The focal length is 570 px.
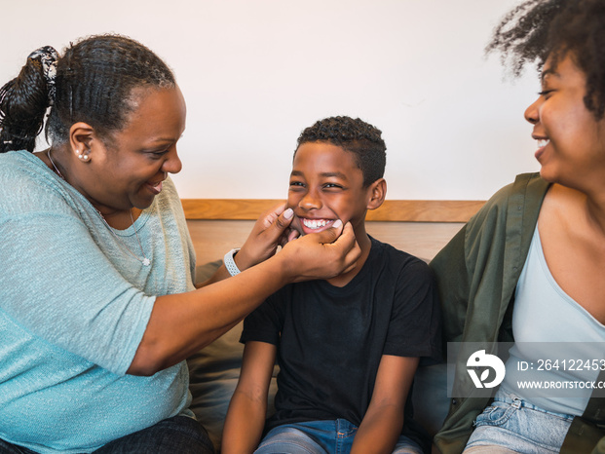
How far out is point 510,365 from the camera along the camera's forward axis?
1330mm

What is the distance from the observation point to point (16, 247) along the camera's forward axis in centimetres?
100

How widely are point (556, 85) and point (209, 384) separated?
1202mm

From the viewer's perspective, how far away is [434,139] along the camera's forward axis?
6.66 ft

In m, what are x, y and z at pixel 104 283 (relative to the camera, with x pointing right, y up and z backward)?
(-0.36, -0.10, -1.03)

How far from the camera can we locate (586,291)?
121 centimetres

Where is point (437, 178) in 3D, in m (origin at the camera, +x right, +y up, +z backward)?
(0.48, 0.17, -2.04)

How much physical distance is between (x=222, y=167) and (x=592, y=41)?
143 cm

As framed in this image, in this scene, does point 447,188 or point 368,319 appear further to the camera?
point 447,188

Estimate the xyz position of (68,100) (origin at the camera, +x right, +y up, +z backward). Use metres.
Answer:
(-0.49, 0.27, -1.19)

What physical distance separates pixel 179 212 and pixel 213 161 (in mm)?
680

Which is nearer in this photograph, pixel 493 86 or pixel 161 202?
pixel 161 202

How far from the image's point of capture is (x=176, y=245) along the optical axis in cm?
144

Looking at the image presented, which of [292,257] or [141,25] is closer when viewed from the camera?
[292,257]

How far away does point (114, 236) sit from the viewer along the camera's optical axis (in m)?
1.29

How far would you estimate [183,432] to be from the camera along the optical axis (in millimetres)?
1236

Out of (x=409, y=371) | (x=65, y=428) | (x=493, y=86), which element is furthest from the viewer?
(x=493, y=86)

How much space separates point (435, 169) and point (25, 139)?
1341 millimetres

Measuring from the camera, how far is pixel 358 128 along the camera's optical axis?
1525 millimetres

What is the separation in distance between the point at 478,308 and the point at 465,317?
4.4 inches

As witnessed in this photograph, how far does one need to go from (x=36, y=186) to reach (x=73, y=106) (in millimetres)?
203

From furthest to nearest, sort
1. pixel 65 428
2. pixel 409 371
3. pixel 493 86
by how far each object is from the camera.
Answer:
pixel 493 86 → pixel 409 371 → pixel 65 428

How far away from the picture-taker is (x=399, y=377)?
135cm
